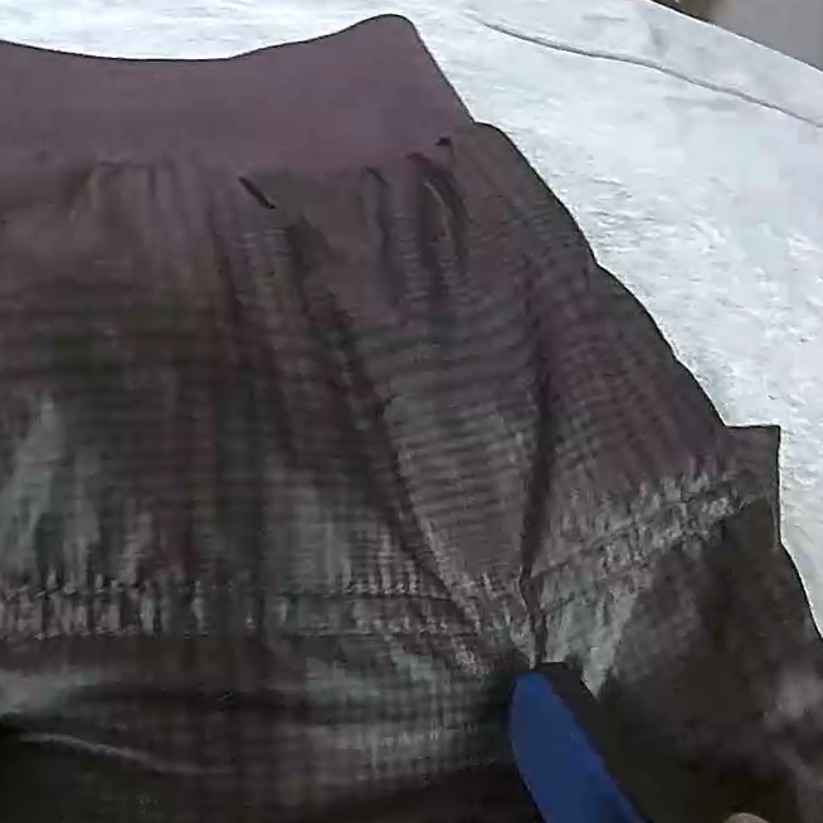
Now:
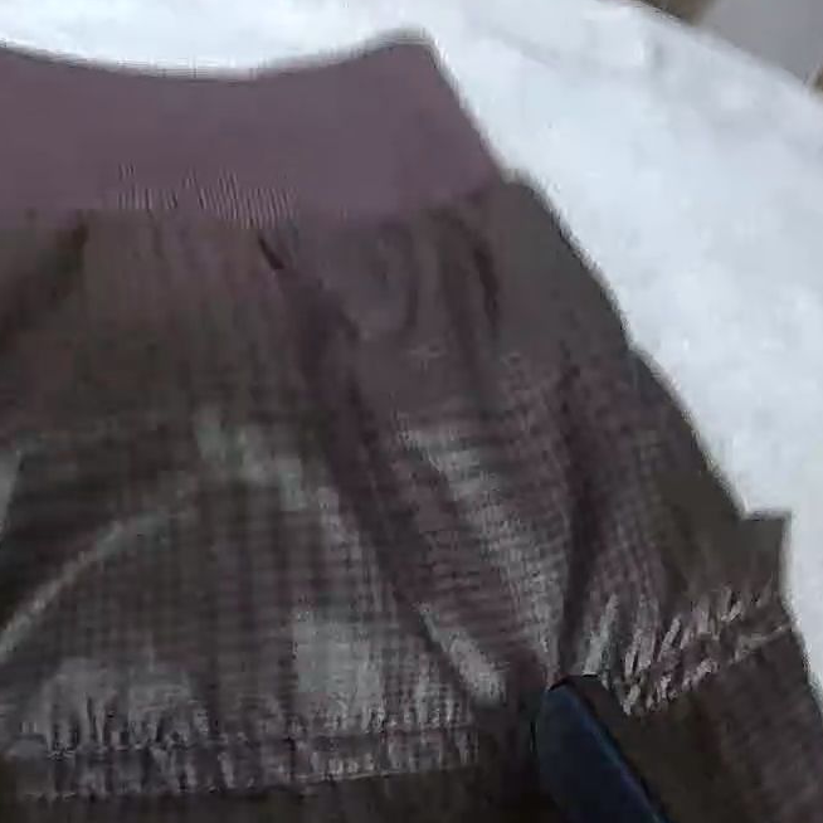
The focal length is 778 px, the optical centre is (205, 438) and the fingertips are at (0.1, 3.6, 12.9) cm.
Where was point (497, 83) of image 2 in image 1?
[488, 63]
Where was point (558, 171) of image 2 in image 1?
[548, 137]
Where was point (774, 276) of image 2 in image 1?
[775, 228]
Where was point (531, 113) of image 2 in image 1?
[521, 88]
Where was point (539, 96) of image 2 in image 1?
[531, 73]
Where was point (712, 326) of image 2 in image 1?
[708, 269]
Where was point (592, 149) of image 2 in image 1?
[583, 118]
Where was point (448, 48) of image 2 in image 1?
[433, 30]
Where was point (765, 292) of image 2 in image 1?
[765, 242]
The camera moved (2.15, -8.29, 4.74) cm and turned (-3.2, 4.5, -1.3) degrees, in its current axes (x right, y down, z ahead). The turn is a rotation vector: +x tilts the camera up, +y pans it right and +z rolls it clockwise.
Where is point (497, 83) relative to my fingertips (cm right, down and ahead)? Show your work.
Same point in image 1: (488, 63)
Lens distortion: too large to triangulate
Depth ~ 26.9 cm
Right of the camera ~ 11.6 cm
Down from the camera ~ -14.1 cm
From the fingertips = (right, down, depth) - fingertips = (11.6, -14.1, 26.9) - (0.1, 3.6, 12.9) = (11.5, -17.7, 14.0) cm
Is that point where the fingertips would close? no
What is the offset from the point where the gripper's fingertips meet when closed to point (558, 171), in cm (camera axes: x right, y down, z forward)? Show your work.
Same point in image 1: (548, 137)
Lens distortion: too large to triangulate
Depth ~ 24.2 cm
Right of the camera ~ 12.4 cm
Down from the camera ~ -9.4 cm
From the fingertips = (right, down, depth) - fingertips = (12.4, -9.4, 24.2) - (0.1, 3.6, 12.9) = (12.3, -13.0, 11.3) cm
Is that point where the fingertips would close? no
